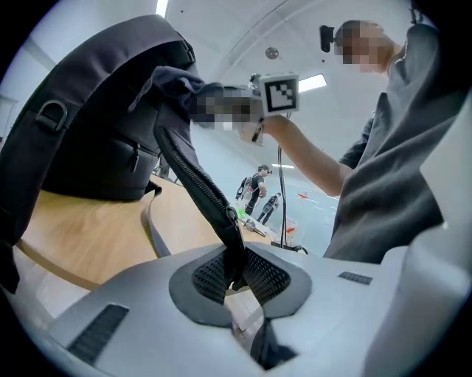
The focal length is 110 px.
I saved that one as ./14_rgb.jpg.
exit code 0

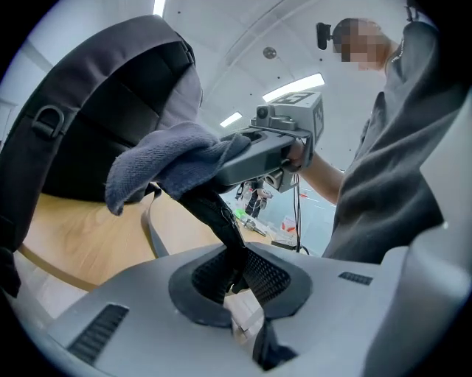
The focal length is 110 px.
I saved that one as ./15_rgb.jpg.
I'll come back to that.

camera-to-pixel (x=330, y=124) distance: 240 cm.
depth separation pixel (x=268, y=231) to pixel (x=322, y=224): 322 cm.
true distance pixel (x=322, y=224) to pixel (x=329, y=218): 37 cm.
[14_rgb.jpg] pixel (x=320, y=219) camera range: 398 cm.
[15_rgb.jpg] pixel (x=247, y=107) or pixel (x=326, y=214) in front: Pixel (x=247, y=107).
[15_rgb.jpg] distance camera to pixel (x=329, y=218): 376 cm.
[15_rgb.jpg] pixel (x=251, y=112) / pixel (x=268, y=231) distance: 418 cm.
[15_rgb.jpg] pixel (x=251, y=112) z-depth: 354 cm.
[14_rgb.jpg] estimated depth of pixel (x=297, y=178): 542 cm.
